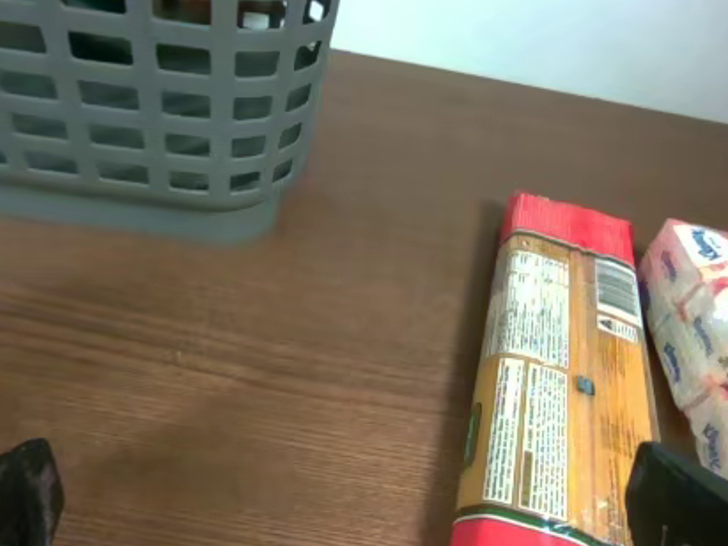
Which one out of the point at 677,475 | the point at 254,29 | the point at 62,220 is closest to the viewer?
the point at 677,475

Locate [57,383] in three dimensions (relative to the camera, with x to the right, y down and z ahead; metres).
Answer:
(-0.139, 0.050, 0.256)

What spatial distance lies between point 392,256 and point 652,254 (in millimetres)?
158

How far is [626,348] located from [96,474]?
0.837 feet

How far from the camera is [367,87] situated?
20.73 inches

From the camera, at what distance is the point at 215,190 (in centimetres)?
29.9

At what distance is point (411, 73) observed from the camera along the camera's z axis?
1.859 ft

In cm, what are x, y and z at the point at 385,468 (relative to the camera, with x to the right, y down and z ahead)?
(0.9, 8.6, 25.6)

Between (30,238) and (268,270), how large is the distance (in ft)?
0.443

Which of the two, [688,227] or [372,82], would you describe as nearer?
[688,227]

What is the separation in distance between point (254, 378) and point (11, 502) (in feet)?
0.650

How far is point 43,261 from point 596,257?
31.5 cm

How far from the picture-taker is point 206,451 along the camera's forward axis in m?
0.247

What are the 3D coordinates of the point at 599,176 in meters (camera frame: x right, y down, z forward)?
(0.195, -0.081, 0.481)

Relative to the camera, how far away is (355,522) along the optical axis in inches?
9.33

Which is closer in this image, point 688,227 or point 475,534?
point 475,534

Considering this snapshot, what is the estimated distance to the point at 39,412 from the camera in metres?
0.245

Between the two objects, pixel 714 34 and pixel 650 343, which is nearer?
pixel 650 343

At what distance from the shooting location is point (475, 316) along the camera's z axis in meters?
0.336

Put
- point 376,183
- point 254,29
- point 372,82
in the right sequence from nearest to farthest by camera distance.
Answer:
point 254,29, point 376,183, point 372,82

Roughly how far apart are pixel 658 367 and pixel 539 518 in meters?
0.161

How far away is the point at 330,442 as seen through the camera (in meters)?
0.261

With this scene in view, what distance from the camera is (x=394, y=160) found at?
44.4 centimetres
